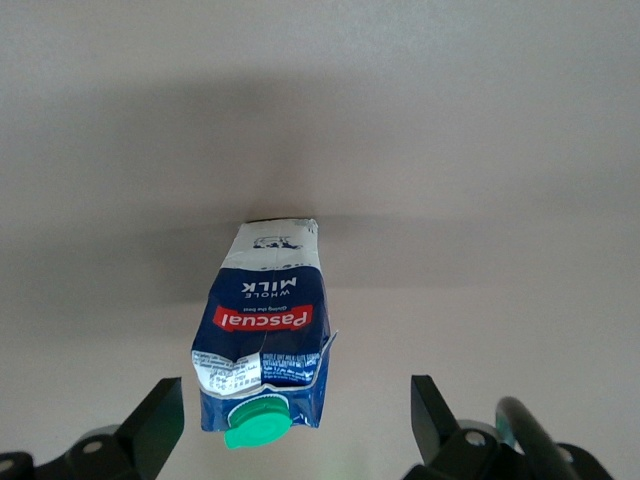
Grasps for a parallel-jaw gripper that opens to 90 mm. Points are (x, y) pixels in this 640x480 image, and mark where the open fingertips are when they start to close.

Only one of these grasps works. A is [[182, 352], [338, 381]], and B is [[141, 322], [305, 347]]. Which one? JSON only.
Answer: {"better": "A", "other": "finger_hits_object"}

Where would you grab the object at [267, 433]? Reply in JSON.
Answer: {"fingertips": [[188, 369], [336, 375]]}

